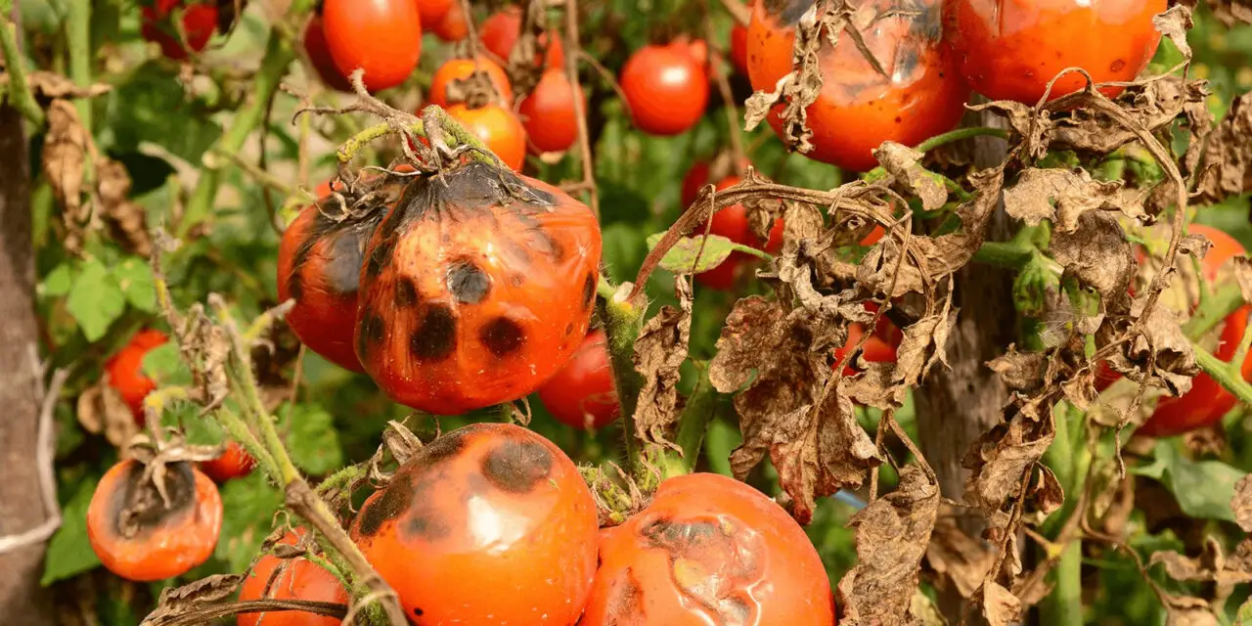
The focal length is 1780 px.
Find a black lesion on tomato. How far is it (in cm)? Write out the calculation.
Position in the image: (517, 465)
Opposite edges: (482, 469), (551, 461)
Apparent span = sqrt((551 - 482)^2 + (469 - 461)^2) = 69 px
Actual span ≈ 1.7 cm
Distance from the camera = focal length * actual span / apparent span = 1780 * 1.7 / 69 = 43.9 cm
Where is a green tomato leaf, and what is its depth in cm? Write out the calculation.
Position in the image: (95, 300)
Opposite edges: (94, 340), (95, 260)
Apparent span = sqrt((95 - 94)^2 + (340 - 260)^2) = 80 px
Actual span ≈ 3.3 cm
Distance from the camera = focal length * actual span / apparent span = 1780 * 3.3 / 80 = 73.4 cm
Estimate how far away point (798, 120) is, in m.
0.494
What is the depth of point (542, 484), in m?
0.444
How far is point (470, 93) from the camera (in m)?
0.658
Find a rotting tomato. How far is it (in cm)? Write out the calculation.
Position in the image: (476, 290)
Opposite edges: (383, 389), (563, 192)
Apparent span = sqrt((563 - 383)^2 + (389 - 192)^2) = 267 px
Actual span ≈ 6.8 cm
Distance from the camera = focal length * actual span / apparent span = 1780 * 6.8 / 267 = 45.3 cm
